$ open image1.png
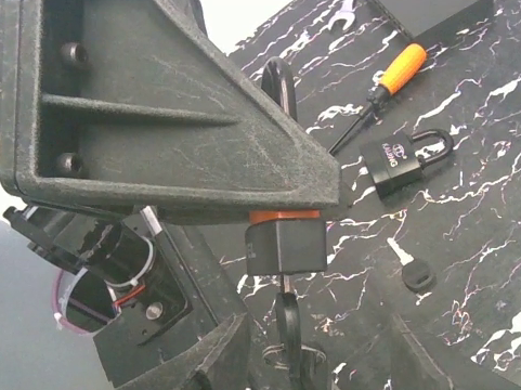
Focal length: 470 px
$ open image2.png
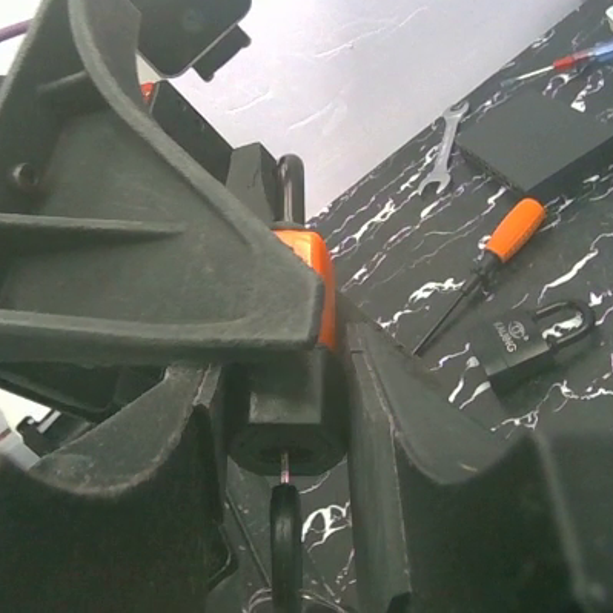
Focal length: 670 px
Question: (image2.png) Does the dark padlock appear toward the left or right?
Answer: Right

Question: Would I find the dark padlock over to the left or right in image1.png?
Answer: Right

